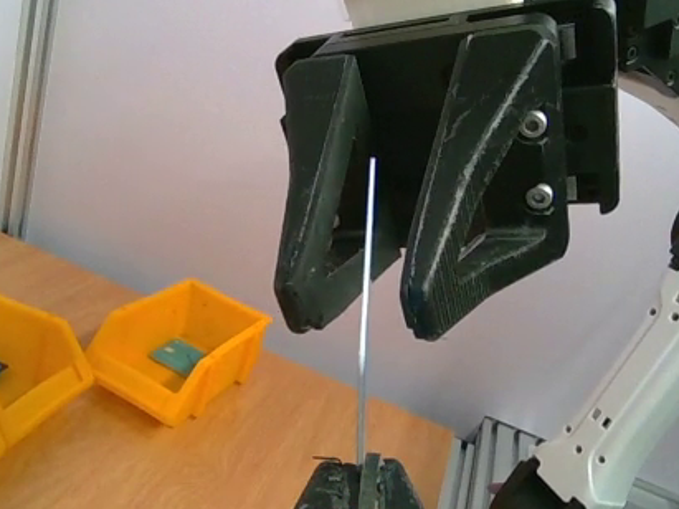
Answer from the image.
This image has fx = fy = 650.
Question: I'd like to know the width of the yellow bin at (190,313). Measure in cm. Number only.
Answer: 15.9

